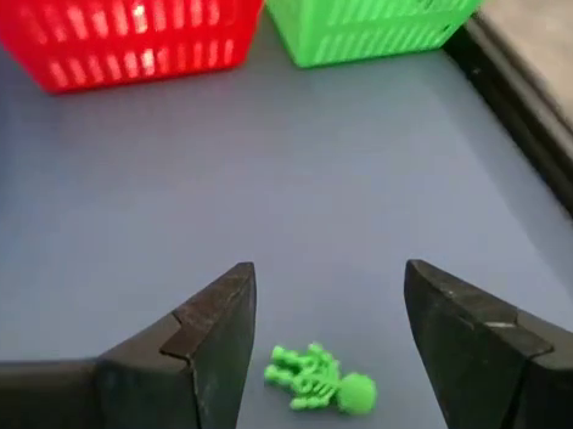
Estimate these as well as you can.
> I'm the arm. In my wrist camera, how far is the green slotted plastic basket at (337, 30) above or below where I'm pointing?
7 centimetres up
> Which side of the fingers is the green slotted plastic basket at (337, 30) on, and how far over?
1 centimetre to the right
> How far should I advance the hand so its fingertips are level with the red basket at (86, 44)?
7 centimetres
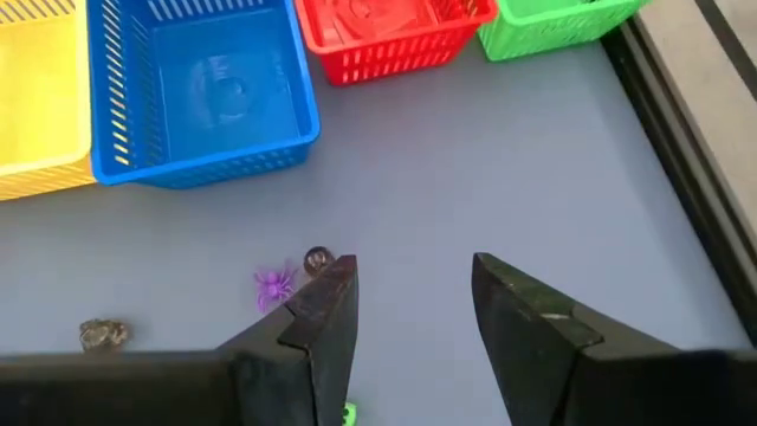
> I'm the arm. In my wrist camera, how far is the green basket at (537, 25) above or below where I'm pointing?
8 centimetres up
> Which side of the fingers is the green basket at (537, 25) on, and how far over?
9 centimetres to the right
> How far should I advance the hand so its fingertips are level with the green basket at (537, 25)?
16 centimetres
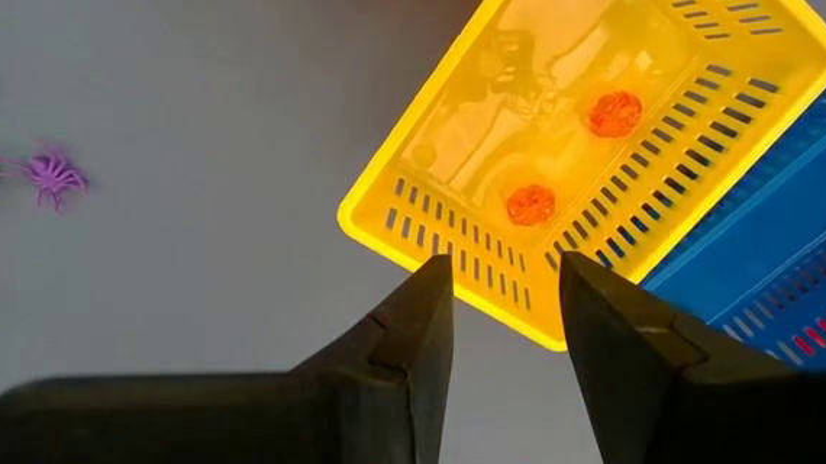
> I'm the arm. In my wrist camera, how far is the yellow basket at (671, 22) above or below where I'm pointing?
6 centimetres up
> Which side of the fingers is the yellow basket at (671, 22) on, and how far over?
8 centimetres to the right
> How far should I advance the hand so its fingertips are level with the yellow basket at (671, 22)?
12 centimetres
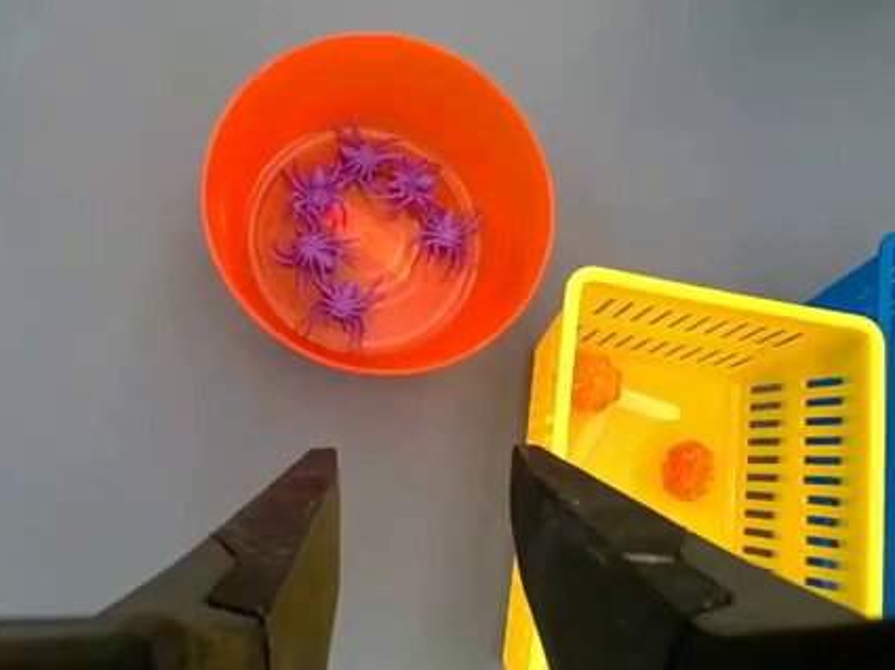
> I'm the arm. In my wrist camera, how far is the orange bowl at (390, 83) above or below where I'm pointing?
7 centimetres up
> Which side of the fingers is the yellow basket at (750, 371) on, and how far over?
14 centimetres to the right
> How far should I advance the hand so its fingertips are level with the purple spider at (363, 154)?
18 centimetres
